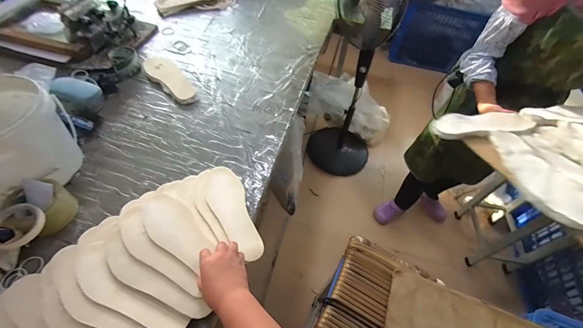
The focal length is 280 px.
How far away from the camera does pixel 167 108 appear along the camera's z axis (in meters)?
0.855

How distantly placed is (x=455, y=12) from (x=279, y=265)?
214.9cm

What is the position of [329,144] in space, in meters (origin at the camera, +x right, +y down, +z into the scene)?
(0.248, -0.123, 1.787)

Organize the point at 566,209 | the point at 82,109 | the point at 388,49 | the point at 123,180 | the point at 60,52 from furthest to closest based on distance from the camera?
the point at 388,49 → the point at 60,52 → the point at 82,109 → the point at 123,180 → the point at 566,209

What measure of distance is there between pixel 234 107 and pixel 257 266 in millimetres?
769

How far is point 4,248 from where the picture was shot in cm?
50.3

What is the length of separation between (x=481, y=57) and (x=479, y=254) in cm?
100.6

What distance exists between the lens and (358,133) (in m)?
1.769

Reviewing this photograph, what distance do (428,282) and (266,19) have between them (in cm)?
116.2

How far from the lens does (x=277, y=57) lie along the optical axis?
1.048 m

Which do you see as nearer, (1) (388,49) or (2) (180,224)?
(2) (180,224)

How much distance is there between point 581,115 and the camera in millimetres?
734

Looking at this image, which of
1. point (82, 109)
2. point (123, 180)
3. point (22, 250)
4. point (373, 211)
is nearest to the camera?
point (22, 250)

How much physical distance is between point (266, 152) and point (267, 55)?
47.2cm

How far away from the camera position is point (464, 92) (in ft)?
3.191

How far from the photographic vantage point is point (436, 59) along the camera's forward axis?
2.289 meters

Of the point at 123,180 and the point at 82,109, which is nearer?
the point at 123,180

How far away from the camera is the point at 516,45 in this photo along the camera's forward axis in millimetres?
783

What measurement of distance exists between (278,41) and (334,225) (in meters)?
0.957

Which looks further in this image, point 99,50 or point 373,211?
point 373,211

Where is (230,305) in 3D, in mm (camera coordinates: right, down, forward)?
(-90, 209, 408)

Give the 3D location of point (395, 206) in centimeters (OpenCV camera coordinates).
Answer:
(57.8, 23.5, 153.6)

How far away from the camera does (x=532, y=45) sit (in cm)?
75.3
